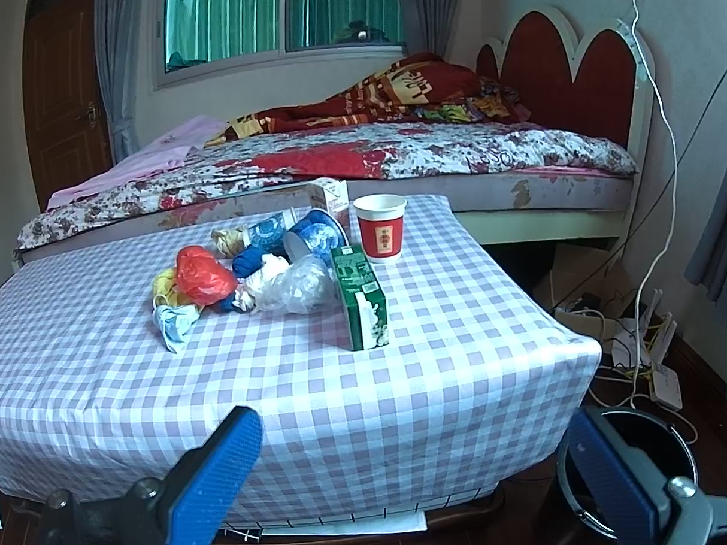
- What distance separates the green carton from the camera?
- 34.0 centimeters.
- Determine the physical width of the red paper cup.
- 5.6 centimeters.
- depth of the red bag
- 36.6 centimeters.
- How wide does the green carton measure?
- 3.9 centimeters.
